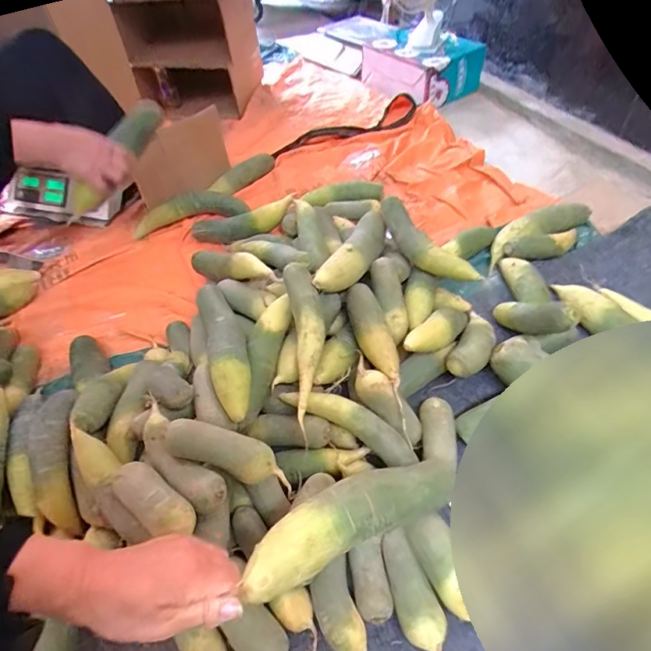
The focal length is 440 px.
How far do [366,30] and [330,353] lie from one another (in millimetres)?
1712

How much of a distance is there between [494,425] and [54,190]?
1.25 meters

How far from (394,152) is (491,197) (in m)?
0.34

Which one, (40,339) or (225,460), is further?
(40,339)

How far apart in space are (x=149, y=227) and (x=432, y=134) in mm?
861

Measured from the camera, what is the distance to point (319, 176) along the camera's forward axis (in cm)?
124.2

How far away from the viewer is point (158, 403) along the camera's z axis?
2.021 ft

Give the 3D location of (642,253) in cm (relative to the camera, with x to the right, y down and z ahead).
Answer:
(65.2, -14.8, 89.5)

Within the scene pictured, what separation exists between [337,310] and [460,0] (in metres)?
1.39

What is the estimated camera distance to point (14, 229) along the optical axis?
3.681 feet

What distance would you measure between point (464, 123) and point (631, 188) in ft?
1.67

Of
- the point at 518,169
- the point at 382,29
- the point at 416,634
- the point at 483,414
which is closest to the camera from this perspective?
the point at 416,634

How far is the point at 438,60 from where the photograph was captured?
4.576ft

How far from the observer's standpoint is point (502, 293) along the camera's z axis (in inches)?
34.22

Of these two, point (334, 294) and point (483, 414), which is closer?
point (483, 414)

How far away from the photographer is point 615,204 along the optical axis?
3.526 feet

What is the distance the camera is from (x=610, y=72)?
1173 mm

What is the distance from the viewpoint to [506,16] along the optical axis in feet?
4.77

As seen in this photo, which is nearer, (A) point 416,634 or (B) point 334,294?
(A) point 416,634

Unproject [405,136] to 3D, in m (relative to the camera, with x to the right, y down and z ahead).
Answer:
(0.248, -0.586, 1.348)

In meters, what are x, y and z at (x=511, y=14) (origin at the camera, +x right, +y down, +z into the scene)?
(0.613, -1.024, 1.434)

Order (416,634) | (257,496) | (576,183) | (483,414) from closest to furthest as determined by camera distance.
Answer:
(416,634)
(257,496)
(483,414)
(576,183)

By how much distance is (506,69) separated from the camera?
1.49m
